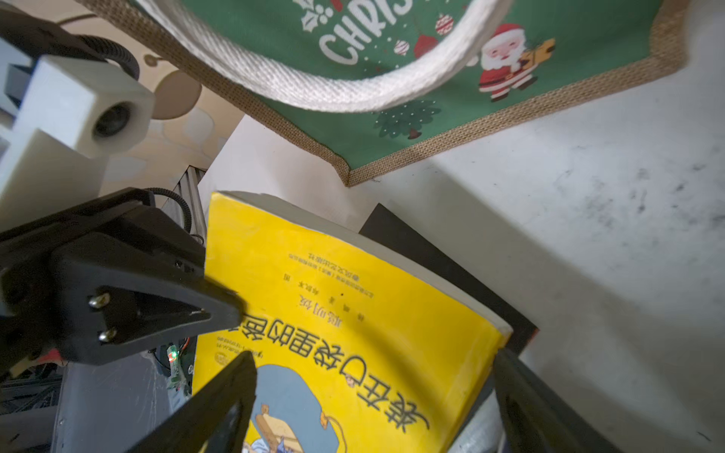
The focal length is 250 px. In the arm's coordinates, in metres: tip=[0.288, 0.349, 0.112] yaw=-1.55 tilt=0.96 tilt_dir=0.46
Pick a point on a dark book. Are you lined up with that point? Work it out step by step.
Dark book: at (383, 228)
Spot straight below the gripper: (402, 359)
Offset right in the picture: about -0.042 m
Offset up in the picture: about 0.089 m
Picture right, in the arm's axes = (cos(yaw), sin(yaw)) = (cos(-1.55), sin(-1.55)) = (0.021, -1.000)
Picture up, in the arm's axes = (-sin(yaw), cos(yaw)) = (1.000, 0.021)
Move = offset right * picture right + offset up * picture up = -0.042 * (0.021, -1.000) + 0.089 * (1.000, 0.021) = (0.088, 0.044) m
Goal = tip + move = (0.288, 0.349) + (0.088, 0.044) = (0.376, 0.393) m
Length of the move = sqrt(0.088^2 + 0.044^2) = 0.098 m
Lined up (within 0.02 m)? 0.098 >= 0.02, so no
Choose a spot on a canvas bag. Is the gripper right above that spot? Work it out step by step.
Canvas bag: at (565, 52)
Spot straight below the gripper: (402, 359)
Offset right in the picture: about 0.101 m
Offset up in the picture: about 0.164 m
Picture right, in the arm's axes = (cos(yaw), sin(yaw)) = (cos(-1.55), sin(-1.55)) = (0.021, -1.000)
Picture up, in the arm's axes = (-sin(yaw), cos(yaw)) = (1.000, 0.021)
Move = offset right * picture right + offset up * picture up = 0.101 * (0.021, -1.000) + 0.164 * (1.000, 0.021) = (0.166, -0.098) m
Goal = tip + move = (0.288, 0.349) + (0.166, -0.098) = (0.454, 0.251) m
Length of the move = sqrt(0.166^2 + (-0.098)^2) = 0.193 m
Lined up (within 0.02 m)? 0.193 >= 0.02, so no
